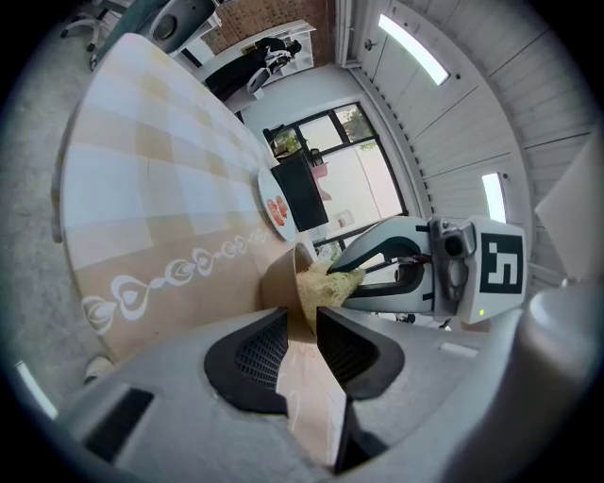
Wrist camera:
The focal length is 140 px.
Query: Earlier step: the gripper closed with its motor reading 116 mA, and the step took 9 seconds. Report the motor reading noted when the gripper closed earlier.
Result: 116 mA
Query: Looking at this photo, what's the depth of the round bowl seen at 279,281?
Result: 11 cm
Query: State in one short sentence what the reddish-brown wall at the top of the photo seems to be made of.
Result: It seems to be made of brick.
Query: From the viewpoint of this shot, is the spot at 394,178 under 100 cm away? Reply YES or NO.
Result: NO
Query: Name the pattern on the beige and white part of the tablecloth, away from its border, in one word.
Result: Checkered
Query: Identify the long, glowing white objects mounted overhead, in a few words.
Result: Ceiling lights
